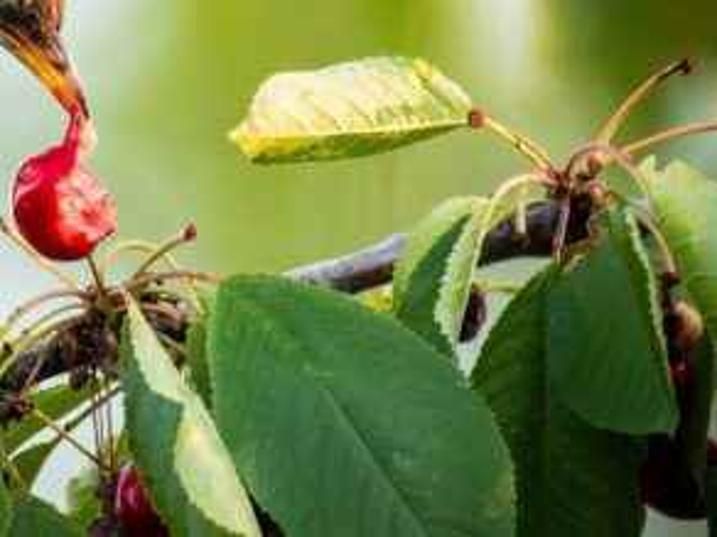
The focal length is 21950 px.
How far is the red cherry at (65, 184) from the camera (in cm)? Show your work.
Edge pixels: (71, 117), (71, 261)
True size ≈ 2.8 cm
Size in the image = 261 - 117 = 144 px
Distance = focal length * true size / size in the image = 21950 * 2.8 / 144 = 426.8 cm
